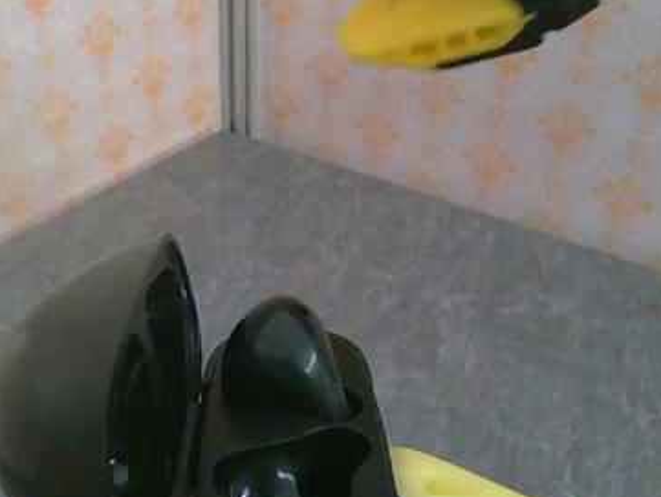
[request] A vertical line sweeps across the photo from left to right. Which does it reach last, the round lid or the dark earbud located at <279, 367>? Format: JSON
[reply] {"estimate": "the dark earbud"}
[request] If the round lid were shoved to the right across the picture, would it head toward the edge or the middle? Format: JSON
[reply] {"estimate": "the middle"}
